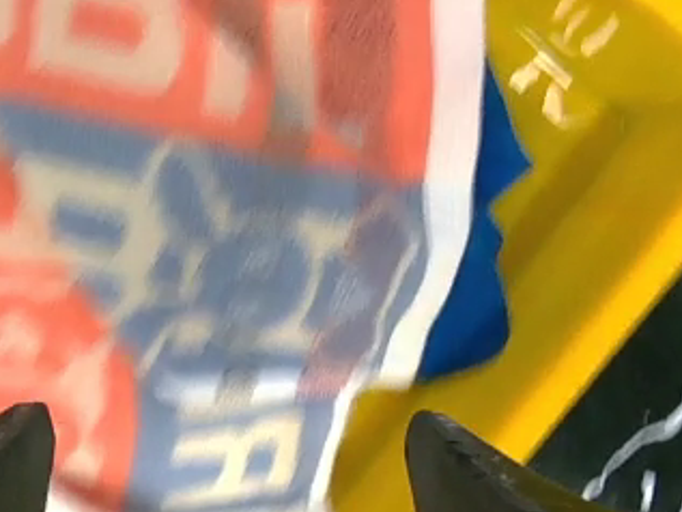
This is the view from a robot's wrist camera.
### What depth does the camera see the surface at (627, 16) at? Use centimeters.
24.8

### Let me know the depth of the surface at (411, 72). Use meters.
0.212

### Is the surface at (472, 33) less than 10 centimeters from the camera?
Nope

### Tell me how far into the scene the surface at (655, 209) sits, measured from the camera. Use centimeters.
25.5

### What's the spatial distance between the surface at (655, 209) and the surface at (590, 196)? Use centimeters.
3.4

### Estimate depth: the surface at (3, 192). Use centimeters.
19.2

